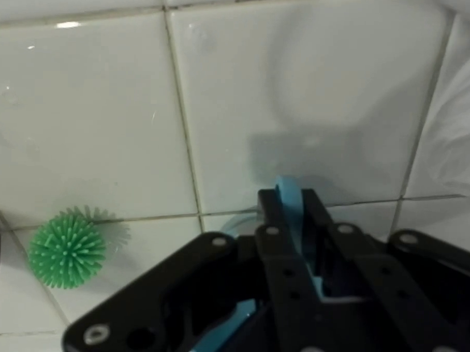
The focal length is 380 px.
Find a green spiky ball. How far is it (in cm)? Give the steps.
Position in the image: (65, 253)
Endpoints: (45, 223), (86, 280)
Size in pixels = sqrt((86 - 45)^2 + (280 - 223)^2) = 70 px
Physical size: about 3.6 cm
Distance = focal length * physical size / size in pixels = 380 * 3.6 / 70 = 19.5 cm
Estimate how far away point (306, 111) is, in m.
0.172
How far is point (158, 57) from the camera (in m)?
0.156
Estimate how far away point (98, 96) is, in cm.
16.6
